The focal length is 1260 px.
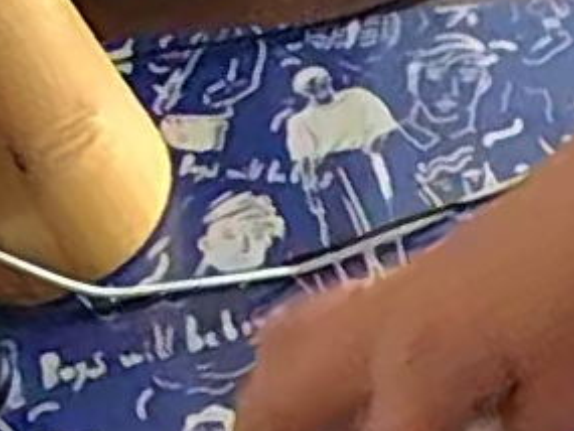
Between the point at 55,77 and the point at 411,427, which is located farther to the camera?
the point at 55,77

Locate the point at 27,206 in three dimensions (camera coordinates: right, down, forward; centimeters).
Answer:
(-10.1, -0.4, 50.8)

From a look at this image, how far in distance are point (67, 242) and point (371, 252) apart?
4.94 inches

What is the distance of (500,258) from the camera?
0.294 metres

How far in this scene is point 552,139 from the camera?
55.7 centimetres

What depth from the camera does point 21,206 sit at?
19.95 inches

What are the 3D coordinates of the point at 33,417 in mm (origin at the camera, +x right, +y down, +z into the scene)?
(-100, 80, 515)

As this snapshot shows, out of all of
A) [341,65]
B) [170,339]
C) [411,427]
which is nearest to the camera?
[411,427]

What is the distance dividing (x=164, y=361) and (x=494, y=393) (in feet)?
0.799

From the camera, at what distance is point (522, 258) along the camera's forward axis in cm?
29.2

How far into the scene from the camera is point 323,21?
616 mm

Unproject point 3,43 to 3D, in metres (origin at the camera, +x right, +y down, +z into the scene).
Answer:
(-0.102, -0.062, 0.468)

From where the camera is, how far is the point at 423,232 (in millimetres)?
539

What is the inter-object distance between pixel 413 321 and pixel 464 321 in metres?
0.014

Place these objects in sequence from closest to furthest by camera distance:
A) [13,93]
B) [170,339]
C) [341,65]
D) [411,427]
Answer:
[411,427] → [13,93] → [170,339] → [341,65]

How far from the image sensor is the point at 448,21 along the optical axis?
23.81 inches

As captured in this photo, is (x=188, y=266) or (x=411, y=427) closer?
(x=411, y=427)

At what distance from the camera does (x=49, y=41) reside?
19.17 inches

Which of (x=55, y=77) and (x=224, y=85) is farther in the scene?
(x=224, y=85)

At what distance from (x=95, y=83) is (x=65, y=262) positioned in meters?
0.077

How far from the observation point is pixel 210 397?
0.511 meters

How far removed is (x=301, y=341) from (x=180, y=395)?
0.649 feet

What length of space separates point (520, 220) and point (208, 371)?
24.6 cm
